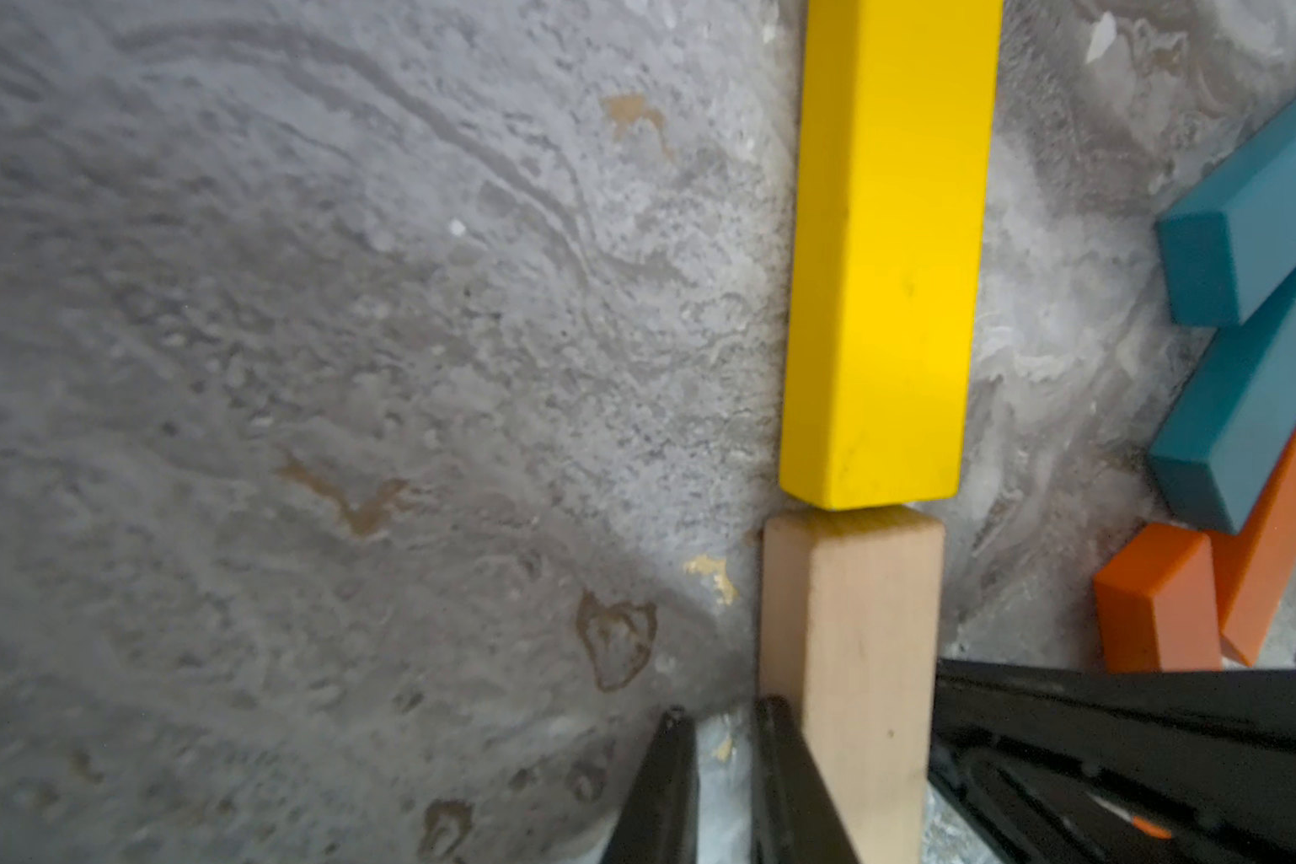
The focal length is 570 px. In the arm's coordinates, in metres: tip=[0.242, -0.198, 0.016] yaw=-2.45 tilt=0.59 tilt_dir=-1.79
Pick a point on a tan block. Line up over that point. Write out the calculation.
Tan block: pixel (851, 657)
Going straight down, the gripper lands at: (717, 711)
Error right in the picture ≈ 0.016 m
Error up in the picture ≈ 0.013 m
Picture right, in the arm's axes = (cos(yaw), sin(yaw)) = (cos(-2.45), sin(-2.45)) = (-0.770, -0.638)
Picture up, in the arm's axes = (-sin(yaw), cos(yaw)) = (0.638, -0.770)
Move = error right × picture right + error up × picture up = 0.016 × (-0.770, -0.638) + 0.013 × (0.638, -0.770) = (-0.004, -0.020) m
New position = tip + move = (0.242, -0.198) + (-0.004, -0.020) = (0.238, -0.218) m
Length of the move = √((-0.004)² + (-0.020)²) = 0.02040 m
Lined up to begin with (within 0.02 m)? 0.02040 ≥ 0.02, so no
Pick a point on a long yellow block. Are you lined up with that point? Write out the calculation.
Long yellow block: pixel (894, 193)
Going straight down, the gripper lands at: (717, 711)
Error right in the picture ≈ 0.022 m
Error up in the picture ≈ 0.080 m
Picture right, in the arm's axes = (cos(yaw), sin(yaw)) = (cos(-2.45), sin(-2.45)) = (-0.770, -0.638)
Picture up, in the arm's axes = (-sin(yaw), cos(yaw)) = (0.638, -0.770)
Move = error right × picture right + error up × picture up = 0.022 × (-0.770, -0.638) + 0.080 × (0.638, -0.770) = (0.034, -0.076) m
New position = tip + move = (0.242, -0.198) + (0.034, -0.076) = (0.276, -0.274) m
Length of the move = √(0.034² + (-0.076)²) = 0.083 m
Lined up (within 0.02 m)? 0.083 ≥ 0.02, so no
